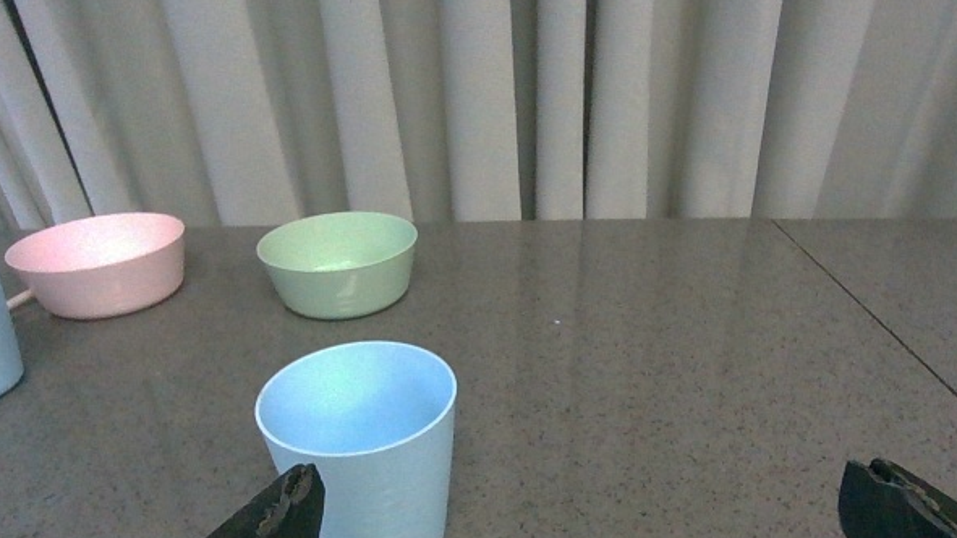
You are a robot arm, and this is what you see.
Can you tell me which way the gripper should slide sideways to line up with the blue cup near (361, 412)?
left
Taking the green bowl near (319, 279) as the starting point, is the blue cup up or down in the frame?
down
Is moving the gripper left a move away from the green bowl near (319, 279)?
no
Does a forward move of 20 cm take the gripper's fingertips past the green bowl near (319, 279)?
no
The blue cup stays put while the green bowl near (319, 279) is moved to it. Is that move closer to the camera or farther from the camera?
closer
